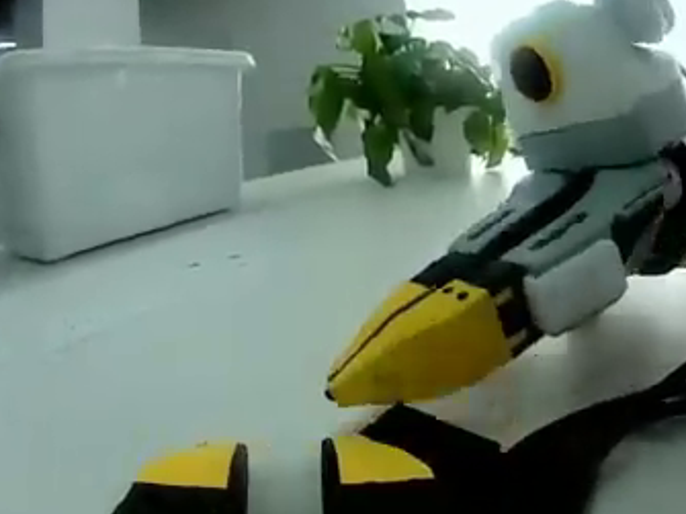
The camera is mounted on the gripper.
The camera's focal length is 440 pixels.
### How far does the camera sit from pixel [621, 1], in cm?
10.7 centimeters

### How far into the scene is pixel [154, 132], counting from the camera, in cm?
47.5 centimeters

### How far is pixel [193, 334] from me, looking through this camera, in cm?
21.8 centimeters

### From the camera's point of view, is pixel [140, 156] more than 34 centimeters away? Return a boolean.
true

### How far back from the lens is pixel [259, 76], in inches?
110.5 inches

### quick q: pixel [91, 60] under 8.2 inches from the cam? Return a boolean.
false

